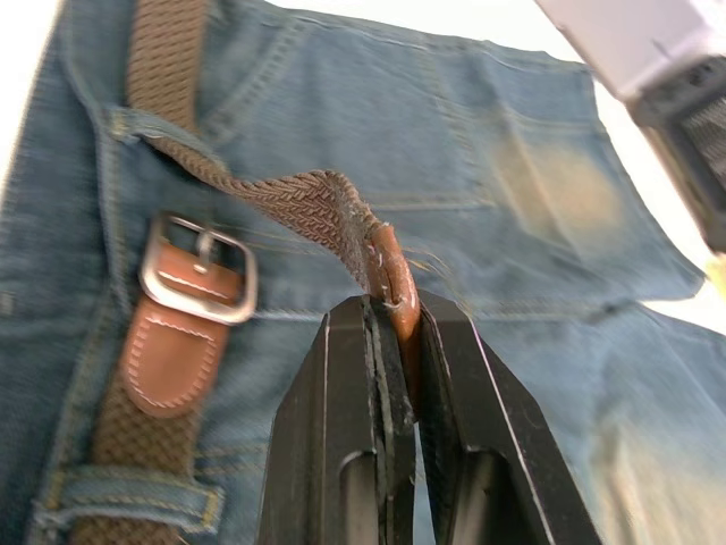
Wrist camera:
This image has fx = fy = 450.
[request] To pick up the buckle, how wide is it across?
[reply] 4.3 cm
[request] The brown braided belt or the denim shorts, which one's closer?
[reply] The brown braided belt
